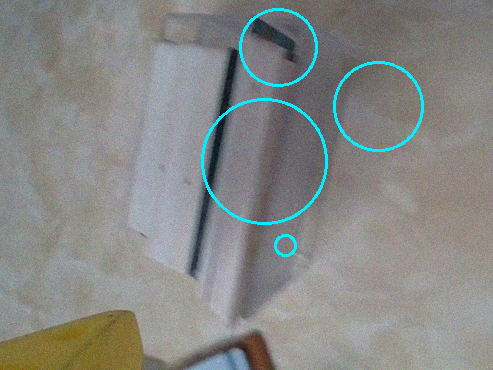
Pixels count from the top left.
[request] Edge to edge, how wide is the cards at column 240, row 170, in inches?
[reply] 3.4
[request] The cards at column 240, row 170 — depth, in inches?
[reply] 5.6
